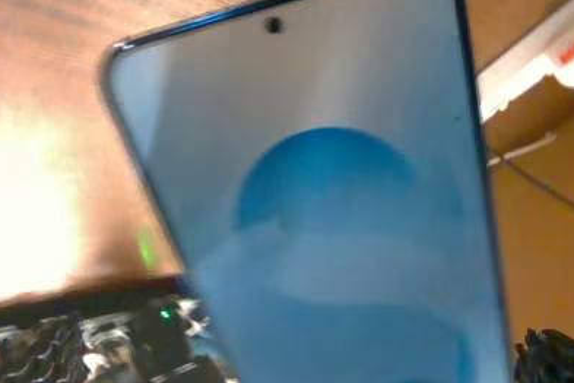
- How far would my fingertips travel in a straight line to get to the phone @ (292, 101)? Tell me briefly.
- The phone @ (292, 101) lies roughly 50 mm from the fingertips.
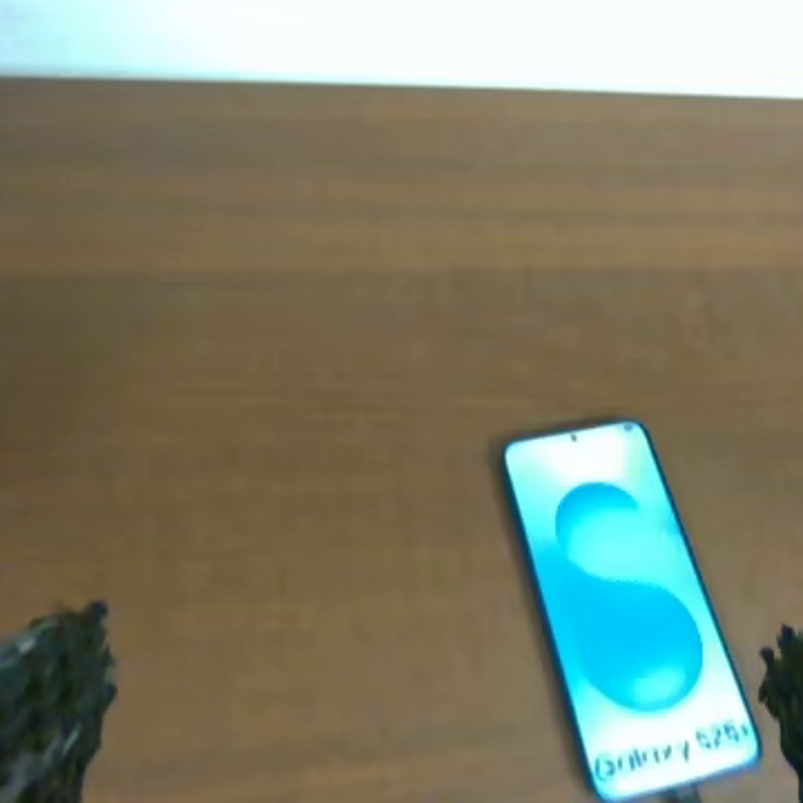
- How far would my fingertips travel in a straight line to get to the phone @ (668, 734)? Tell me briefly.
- The phone @ (668, 734) lies roughly 243 mm from the fingertips.
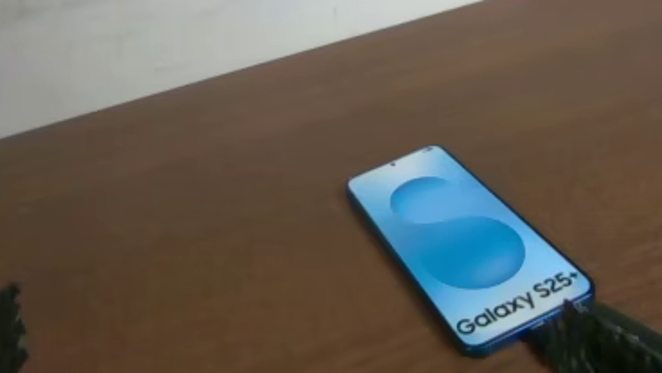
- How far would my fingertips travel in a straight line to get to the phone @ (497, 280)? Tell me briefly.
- The phone @ (497, 280) lies roughly 239 mm from the fingertips.
